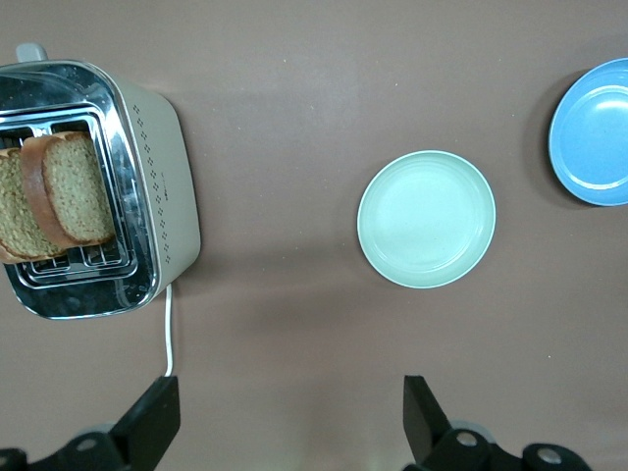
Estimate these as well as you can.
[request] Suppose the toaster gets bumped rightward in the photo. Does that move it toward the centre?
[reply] yes
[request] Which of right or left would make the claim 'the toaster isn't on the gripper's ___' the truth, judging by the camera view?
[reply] right
